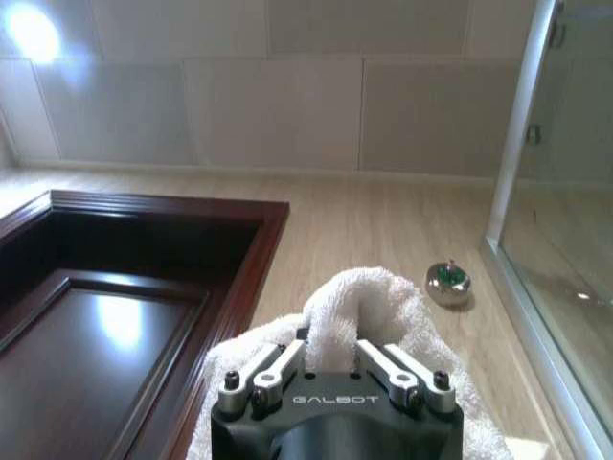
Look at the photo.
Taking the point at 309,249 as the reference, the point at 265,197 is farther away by 237 millimetres.
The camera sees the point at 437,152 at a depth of 1044 millimetres.
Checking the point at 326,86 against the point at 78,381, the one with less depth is the point at 78,381.
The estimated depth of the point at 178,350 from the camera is 747 millimetres.
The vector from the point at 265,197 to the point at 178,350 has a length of 462 millimetres.
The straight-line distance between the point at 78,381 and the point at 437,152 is 1103 millimetres.
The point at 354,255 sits 790 millimetres from the camera.
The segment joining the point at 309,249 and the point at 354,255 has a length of 117 millimetres.
